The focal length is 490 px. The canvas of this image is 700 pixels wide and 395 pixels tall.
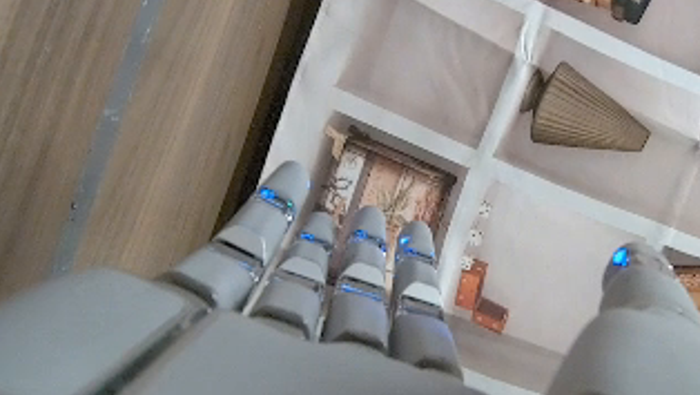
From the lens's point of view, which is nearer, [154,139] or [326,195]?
[154,139]

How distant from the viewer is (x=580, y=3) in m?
0.464

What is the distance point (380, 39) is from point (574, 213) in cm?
24.8

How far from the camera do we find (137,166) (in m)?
0.310

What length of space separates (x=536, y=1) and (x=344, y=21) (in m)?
0.186

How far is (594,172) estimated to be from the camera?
0.467m

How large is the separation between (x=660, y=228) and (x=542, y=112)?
171mm

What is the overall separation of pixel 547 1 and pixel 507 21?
48 mm

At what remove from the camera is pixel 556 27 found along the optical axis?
1.513 feet

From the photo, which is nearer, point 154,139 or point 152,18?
point 152,18

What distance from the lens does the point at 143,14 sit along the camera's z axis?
0.874ft

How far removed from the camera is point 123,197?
0.306 meters

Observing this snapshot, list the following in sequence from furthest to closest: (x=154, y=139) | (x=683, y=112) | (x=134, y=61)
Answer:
1. (x=683, y=112)
2. (x=154, y=139)
3. (x=134, y=61)

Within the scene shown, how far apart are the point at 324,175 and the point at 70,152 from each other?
0.248 meters

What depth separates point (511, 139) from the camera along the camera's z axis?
0.470 meters

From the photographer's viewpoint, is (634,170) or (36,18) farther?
(634,170)

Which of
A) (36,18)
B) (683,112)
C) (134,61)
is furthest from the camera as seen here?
(683,112)

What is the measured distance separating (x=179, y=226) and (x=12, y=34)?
0.217 m

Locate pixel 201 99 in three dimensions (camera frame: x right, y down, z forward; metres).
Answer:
(-0.094, -0.060, 0.364)

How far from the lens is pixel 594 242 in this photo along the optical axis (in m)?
0.467

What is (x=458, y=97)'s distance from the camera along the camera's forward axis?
0.470 m

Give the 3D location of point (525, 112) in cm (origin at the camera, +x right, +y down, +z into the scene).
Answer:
(17.4, -7.7, 46.5)

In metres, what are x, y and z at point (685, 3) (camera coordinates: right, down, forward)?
(0.344, -0.186, 0.457)
